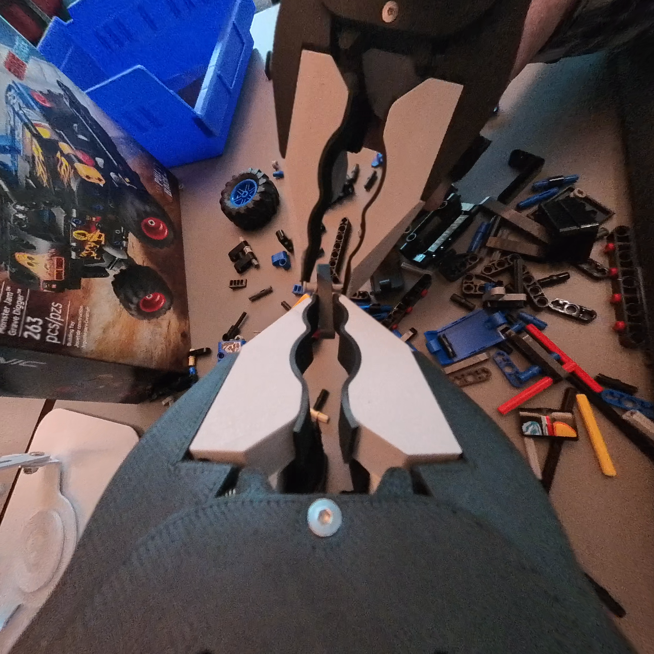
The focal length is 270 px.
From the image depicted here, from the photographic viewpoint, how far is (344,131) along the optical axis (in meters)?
0.124

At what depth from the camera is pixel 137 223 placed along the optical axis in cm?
25.1

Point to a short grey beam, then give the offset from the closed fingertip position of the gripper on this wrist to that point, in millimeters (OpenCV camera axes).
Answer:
[325,311], offset (-1, 7, -10)

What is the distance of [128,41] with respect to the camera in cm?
39.3

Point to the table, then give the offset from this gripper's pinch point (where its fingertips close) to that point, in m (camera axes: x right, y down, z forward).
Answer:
[584,530], offset (0.128, 0.117, -0.015)

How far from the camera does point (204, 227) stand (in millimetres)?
303

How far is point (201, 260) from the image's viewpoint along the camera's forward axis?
0.290 meters

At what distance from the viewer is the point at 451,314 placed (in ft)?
0.616

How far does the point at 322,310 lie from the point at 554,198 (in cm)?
17.6

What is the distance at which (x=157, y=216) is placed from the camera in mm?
281

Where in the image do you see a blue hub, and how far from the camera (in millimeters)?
[246,197], 264 millimeters

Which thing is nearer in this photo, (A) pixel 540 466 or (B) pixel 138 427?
(A) pixel 540 466

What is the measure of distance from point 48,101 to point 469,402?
1.139 feet

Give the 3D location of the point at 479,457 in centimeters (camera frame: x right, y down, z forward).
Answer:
(3.5, 3.0, 6.3)

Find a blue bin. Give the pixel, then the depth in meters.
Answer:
(159,88), 0.250 meters

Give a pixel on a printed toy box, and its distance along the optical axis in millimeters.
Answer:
[71,247], 187 millimeters

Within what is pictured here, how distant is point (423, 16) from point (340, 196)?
0.499 feet

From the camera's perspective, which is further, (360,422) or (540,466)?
(540,466)

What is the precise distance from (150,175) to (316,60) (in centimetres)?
26.3

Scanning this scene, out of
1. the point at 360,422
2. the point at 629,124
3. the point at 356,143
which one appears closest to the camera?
the point at 360,422

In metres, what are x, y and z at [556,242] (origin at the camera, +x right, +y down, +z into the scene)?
(0.135, -0.050, 0.162)

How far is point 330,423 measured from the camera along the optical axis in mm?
197
